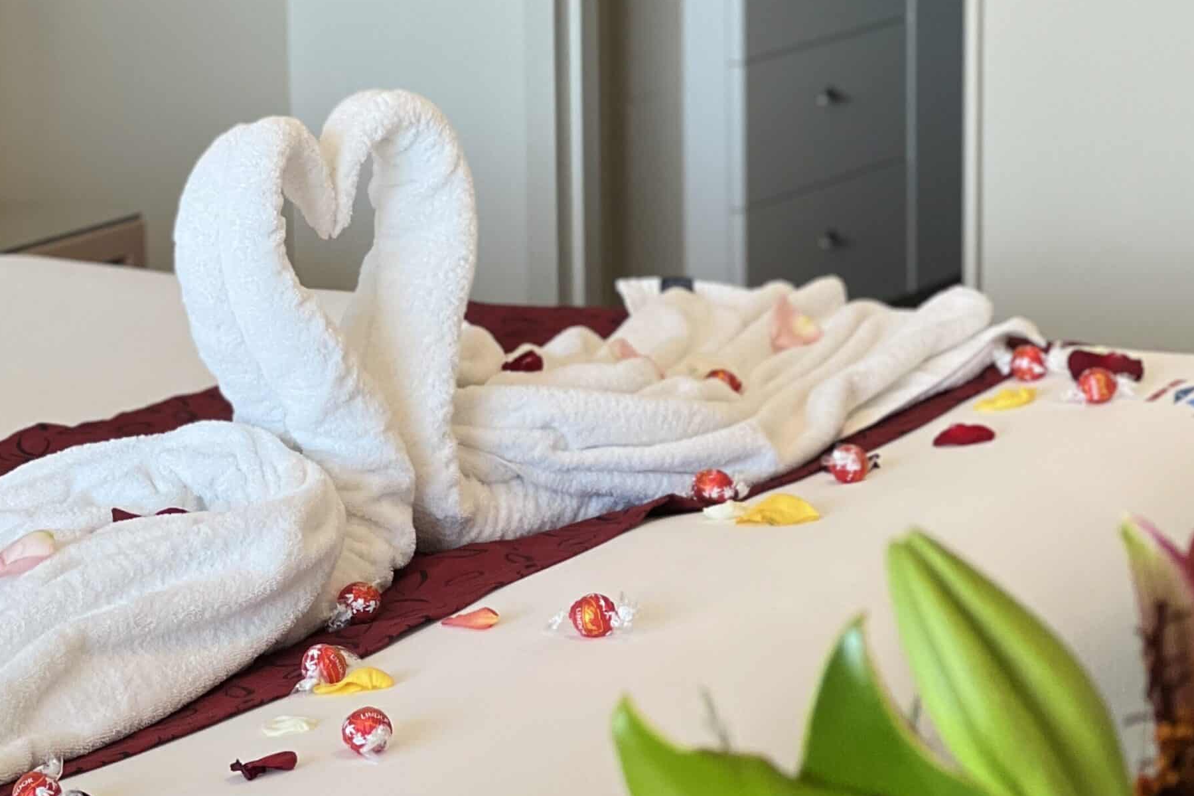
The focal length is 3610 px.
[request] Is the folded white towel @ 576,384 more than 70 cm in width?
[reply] Nope.
